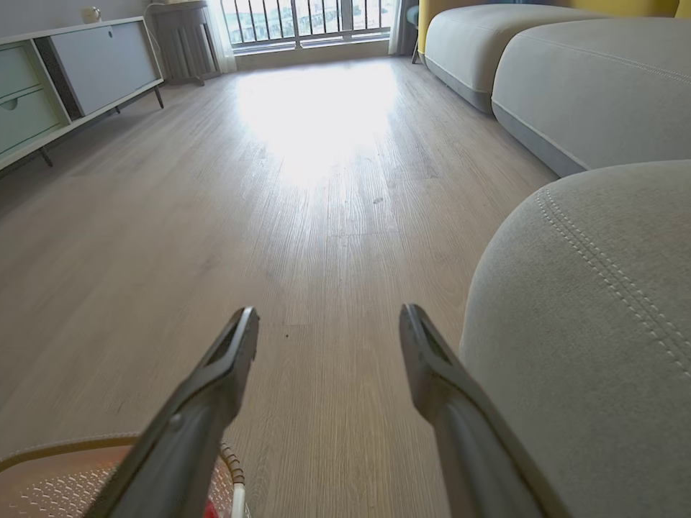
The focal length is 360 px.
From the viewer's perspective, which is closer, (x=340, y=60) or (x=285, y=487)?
(x=285, y=487)

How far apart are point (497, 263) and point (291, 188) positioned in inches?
34.10

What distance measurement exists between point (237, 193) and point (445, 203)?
2.091ft

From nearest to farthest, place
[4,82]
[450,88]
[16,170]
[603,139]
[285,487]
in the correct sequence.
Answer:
1. [285,487]
2. [603,139]
3. [4,82]
4. [16,170]
5. [450,88]

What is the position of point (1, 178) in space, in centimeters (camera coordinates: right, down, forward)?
(-152.0, -35.6, 144.3)

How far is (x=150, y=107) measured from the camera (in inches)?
87.02

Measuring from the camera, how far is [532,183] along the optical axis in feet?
3.29

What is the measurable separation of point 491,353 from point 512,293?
70 mm

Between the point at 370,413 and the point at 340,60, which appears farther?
the point at 340,60

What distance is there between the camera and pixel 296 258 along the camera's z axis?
82.7 centimetres

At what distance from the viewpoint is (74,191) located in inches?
49.62

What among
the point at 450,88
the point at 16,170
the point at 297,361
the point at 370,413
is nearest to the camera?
the point at 370,413

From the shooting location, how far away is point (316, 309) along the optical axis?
69.0 cm

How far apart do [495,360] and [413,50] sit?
308.8cm

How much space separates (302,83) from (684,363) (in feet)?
8.34

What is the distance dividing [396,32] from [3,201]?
281.5 centimetres

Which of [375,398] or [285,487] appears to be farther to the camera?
[375,398]

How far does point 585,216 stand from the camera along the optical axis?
27.3 cm

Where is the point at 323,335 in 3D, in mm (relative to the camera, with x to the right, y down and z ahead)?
(-40, 138, 638)

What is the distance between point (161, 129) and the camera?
177.7cm

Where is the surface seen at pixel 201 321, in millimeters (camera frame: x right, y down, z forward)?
(-284, 125, 685)

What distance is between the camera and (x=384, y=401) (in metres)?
0.53

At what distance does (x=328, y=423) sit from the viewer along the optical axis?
1.662 feet
